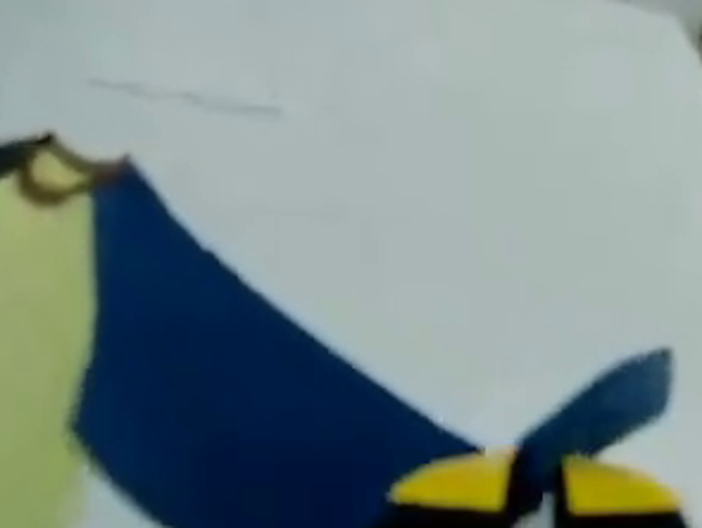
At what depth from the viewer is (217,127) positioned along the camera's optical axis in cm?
41.9

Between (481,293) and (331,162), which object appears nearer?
(481,293)

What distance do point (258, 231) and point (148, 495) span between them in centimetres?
18.1

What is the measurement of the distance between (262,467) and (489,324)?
0.148 m

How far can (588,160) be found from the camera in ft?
1.259

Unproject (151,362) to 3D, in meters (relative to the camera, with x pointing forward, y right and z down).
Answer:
(0.261, -0.115, 0.054)

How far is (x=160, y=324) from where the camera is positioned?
0.910ft

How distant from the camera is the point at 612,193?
1.158 ft

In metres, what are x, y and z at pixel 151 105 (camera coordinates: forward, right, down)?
(0.448, -0.206, -0.143)

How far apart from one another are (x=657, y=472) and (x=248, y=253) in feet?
0.885

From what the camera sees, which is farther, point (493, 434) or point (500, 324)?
point (500, 324)

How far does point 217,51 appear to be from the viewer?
1.715ft

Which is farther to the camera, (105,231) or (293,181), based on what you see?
(293,181)

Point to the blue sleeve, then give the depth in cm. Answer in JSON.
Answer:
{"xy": [255, 379], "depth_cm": 25.7}

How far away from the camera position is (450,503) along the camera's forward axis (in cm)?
8.7

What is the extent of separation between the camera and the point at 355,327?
0.919 feet

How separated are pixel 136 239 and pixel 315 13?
0.425m

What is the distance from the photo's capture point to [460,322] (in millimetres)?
279
